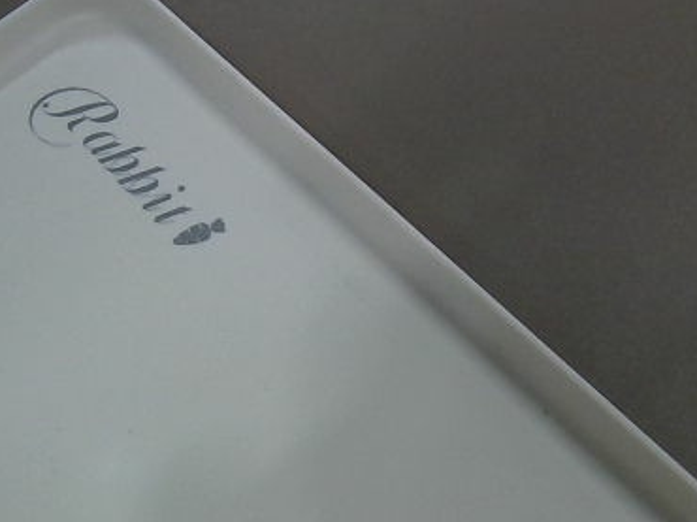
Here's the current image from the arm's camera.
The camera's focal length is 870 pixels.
The spot at (x=221, y=174) appears at a camera distance of 28.5cm.
The Euclidean distance from the spot at (x=194, y=511) to the spot at (x=217, y=191) measures 10.2cm.
The z-distance from the camera to the spot at (x=409, y=311) is 26.1cm.
The distance from the camera to the spot at (x=217, y=191) is 28.2cm.
